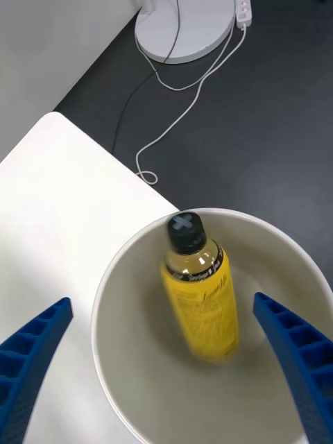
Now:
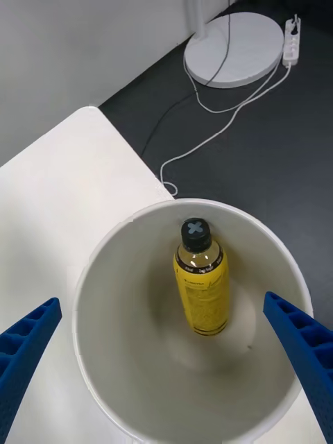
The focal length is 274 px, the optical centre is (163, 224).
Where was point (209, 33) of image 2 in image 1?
[157, 6]
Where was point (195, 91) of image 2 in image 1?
[155, 71]
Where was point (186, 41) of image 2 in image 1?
[134, 18]
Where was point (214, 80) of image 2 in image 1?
[170, 56]
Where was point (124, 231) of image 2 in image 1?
[126, 254]
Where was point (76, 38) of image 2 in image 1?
[17, 35]
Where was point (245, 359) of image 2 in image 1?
[265, 343]
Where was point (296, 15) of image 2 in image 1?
out of view
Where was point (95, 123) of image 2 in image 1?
[62, 131]
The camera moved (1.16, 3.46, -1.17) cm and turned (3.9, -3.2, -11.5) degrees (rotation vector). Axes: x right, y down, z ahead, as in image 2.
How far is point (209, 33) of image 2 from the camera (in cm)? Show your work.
Same point in image 1: (157, 6)
Lens distortion: too large to triangulate
Estimated depth ~ 165.6 cm
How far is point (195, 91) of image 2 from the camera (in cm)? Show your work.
Same point in image 1: (155, 71)
Lens distortion: small
With the camera's turn undone = (155, 71) rotated by (-3.9, 3.2, 11.5) degrees = (198, 97)
Parallax in y = 97 - 91 = 6 px, too small to triangulate
Estimated depth ~ 156.5 cm
